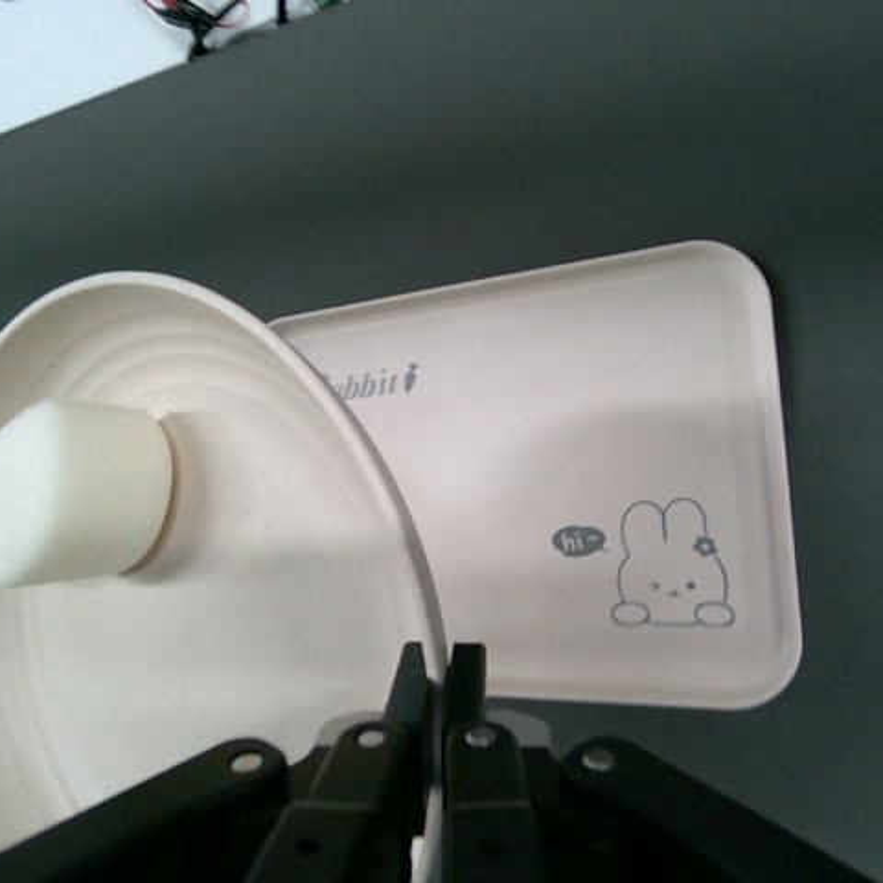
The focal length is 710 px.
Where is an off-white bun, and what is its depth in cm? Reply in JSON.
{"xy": [61, 495], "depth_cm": 17.5}
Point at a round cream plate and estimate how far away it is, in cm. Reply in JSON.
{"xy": [159, 718], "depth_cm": 20.1}
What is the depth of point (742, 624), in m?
0.34
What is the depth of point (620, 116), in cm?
35.9
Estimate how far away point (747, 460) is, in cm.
33.5
